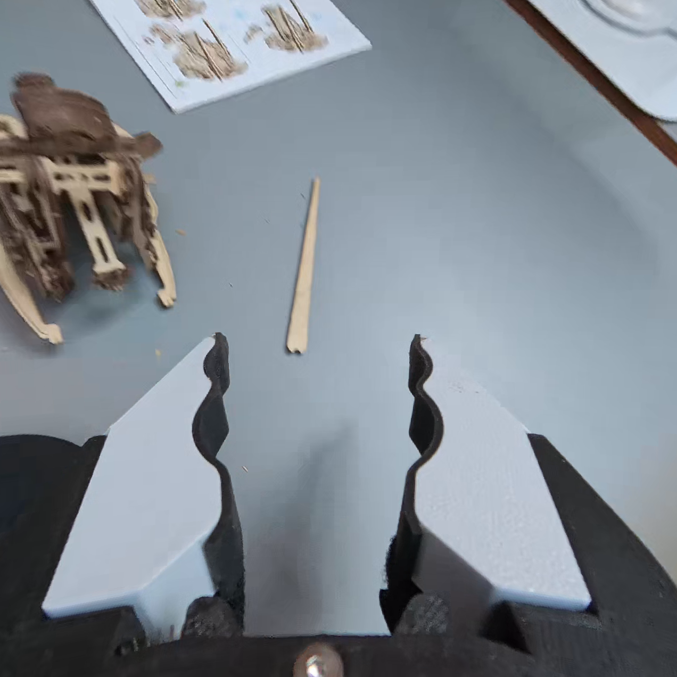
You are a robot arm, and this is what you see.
Which has the lower depth value, the wooden model at column 51, row 204 or the thin wooden stick at column 305, row 265? Answer: The wooden model
The surface at column 594, row 160 or the surface at column 24, row 58: which one is farther away from the camera? Answer: The surface at column 594, row 160
checking depth order, the surface at column 321, row 512 or the surface at column 150, row 495 nearer the camera? Answer: The surface at column 150, row 495
Which of the surface at column 95, row 254 and the surface at column 200, row 106 is at the greater distance from the camera? Answer: The surface at column 200, row 106
From the wooden model at column 51, row 204, how far is the thin wooden stick at column 305, row 265? Give it in millimetres. Answer: 106 mm
I'd like the distance from the camera to the surface at column 178, row 112. Give it in millimetres. Answer: 245 mm
How much distance lies between the surface at column 24, row 58 and the surface at column 150, row 495, point to point? Give it in millimetres. Answer: 279 mm
